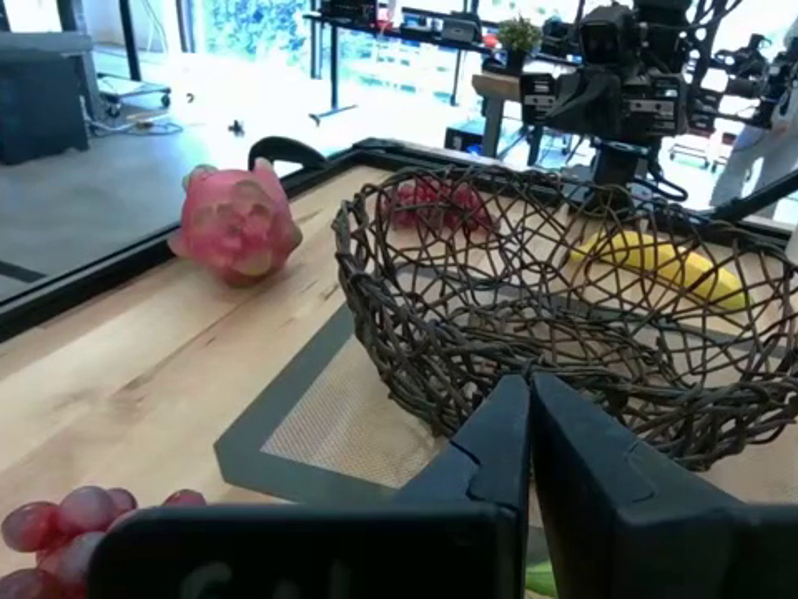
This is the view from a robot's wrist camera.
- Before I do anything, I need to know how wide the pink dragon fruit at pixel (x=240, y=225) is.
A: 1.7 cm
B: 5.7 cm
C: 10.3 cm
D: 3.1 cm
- C: 10.3 cm
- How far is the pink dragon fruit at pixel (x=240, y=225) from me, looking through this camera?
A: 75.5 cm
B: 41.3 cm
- B: 41.3 cm
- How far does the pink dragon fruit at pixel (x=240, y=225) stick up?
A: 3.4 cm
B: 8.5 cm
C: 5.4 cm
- B: 8.5 cm
